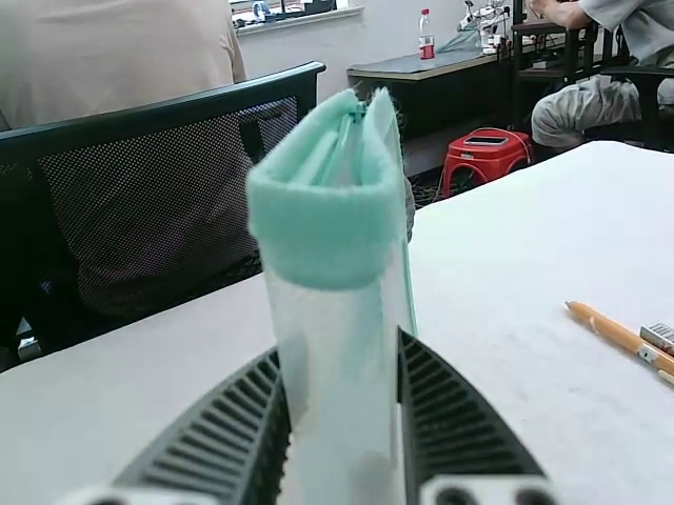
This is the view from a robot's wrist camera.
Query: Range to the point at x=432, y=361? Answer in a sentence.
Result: As far as I can tell, the point at x=432, y=361 is 11.4 cm from the camera.
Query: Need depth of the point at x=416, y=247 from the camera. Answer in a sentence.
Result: The depth of the point at x=416, y=247 is 53.6 cm.
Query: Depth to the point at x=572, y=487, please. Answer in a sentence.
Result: From the viewpoint of this photo, the point at x=572, y=487 is 26.2 cm away.
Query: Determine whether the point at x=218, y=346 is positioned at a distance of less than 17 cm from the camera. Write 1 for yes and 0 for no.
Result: 0
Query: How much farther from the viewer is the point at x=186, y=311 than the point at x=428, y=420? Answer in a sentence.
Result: From the viewpoint, the point at x=186, y=311 is farther than the point at x=428, y=420 by approximately 36.7 cm.
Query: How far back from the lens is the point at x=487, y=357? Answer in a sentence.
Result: The photo places the point at x=487, y=357 at a depth of 36.5 cm.
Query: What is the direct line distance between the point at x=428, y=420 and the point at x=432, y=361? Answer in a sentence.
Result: From the point at x=428, y=420 to the point at x=432, y=361 it is 2.0 cm.
